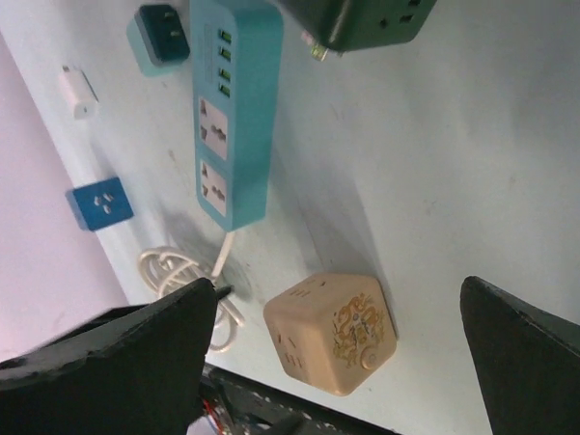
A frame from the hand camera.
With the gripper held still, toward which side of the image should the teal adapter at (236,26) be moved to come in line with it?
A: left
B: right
B
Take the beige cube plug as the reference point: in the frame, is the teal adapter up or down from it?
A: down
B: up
B
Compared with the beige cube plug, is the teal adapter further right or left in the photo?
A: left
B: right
A
